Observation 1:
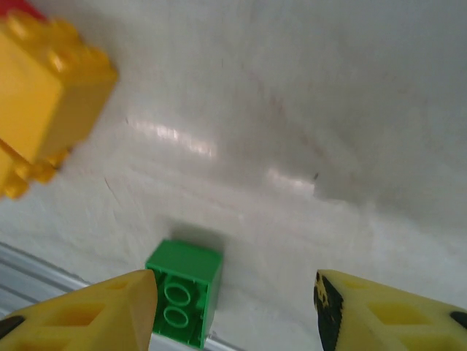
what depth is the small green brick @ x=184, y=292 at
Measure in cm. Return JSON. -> {"value_cm": 14}
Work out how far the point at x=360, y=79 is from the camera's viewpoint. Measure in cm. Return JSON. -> {"value_cm": 10}
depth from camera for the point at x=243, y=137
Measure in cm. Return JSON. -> {"value_cm": 12}
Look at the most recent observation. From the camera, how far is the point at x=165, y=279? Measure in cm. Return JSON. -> {"value_cm": 13}
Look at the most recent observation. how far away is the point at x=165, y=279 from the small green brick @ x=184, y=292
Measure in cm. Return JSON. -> {"value_cm": 1}
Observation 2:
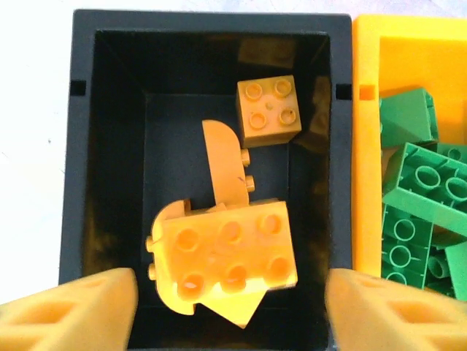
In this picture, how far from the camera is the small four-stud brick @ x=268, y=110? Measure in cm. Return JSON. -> {"value_cm": 16}
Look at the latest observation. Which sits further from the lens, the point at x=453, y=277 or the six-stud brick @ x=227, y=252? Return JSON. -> {"value": "point at x=453, y=277"}
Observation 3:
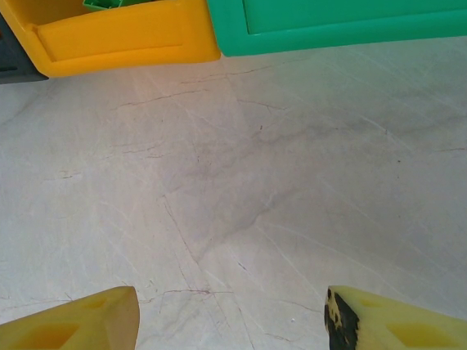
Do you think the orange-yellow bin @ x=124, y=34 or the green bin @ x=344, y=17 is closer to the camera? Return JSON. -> {"value": "green bin"}
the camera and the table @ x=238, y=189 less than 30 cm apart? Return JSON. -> {"value": true}
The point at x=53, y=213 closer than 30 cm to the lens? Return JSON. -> {"value": true}
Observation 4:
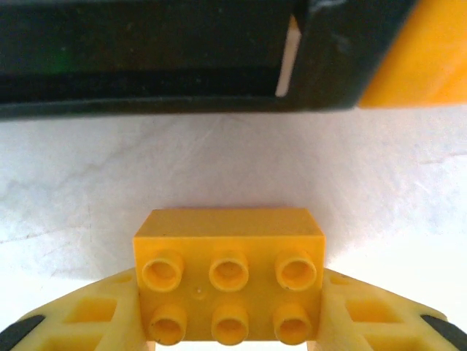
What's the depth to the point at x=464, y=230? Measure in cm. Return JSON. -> {"value_cm": 10}
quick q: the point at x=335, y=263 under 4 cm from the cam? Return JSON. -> {"value": false}
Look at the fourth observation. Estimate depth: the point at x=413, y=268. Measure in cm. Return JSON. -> {"value_cm": 10}
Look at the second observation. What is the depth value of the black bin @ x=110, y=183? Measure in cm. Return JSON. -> {"value_cm": 14}
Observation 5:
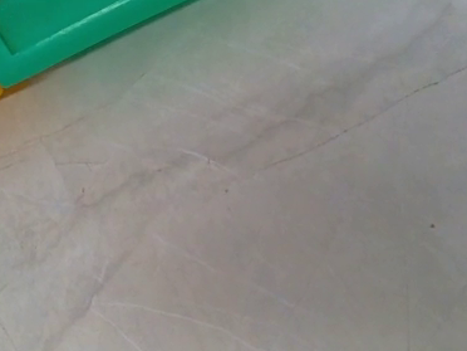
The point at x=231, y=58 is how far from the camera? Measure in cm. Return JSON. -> {"value_cm": 19}
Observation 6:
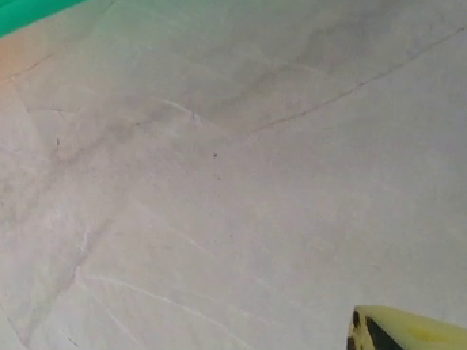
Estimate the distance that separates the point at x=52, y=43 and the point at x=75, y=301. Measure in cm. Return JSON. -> {"value_cm": 9}
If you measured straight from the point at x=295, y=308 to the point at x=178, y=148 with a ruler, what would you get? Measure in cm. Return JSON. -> {"value_cm": 6}
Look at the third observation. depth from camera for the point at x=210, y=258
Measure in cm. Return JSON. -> {"value_cm": 17}
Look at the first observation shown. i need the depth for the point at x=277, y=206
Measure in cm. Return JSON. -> {"value_cm": 13}
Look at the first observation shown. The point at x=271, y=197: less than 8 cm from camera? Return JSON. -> {"value": false}
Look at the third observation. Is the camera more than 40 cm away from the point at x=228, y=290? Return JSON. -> {"value": false}
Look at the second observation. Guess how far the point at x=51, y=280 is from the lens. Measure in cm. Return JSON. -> {"value_cm": 19}
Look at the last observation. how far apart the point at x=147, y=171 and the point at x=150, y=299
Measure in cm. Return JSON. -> {"value_cm": 4}
